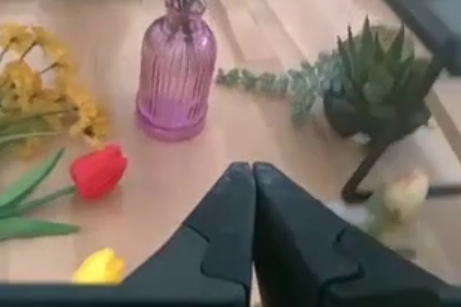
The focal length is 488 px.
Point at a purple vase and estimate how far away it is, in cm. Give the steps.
Position in the image: (175, 72)
Edge pixels: (141, 65), (214, 74)
Size in pixels = √((214 - 141)² + (74 - 65)²) = 74 px
True size ≈ 5.7 cm
Distance from the camera = focal length × true size / size in pixels = 488 × 5.7 / 74 = 37.6 cm
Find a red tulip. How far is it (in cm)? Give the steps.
Position in the image: (101, 170)
Edge pixels: (74, 183), (125, 162)
Size in pixels = √((125 - 74)² + (183 - 162)²) = 55 px
True size ≈ 4.0 cm
Distance from the camera = focal length × true size / size in pixels = 488 × 4.0 / 55 = 35.5 cm
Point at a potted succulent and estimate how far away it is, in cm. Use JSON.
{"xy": [372, 85], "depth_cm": 38.2}
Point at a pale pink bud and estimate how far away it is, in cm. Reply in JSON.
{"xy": [406, 192], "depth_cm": 39.7}
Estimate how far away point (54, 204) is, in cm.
36.9
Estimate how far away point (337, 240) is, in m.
0.069
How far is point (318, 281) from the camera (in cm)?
6.0
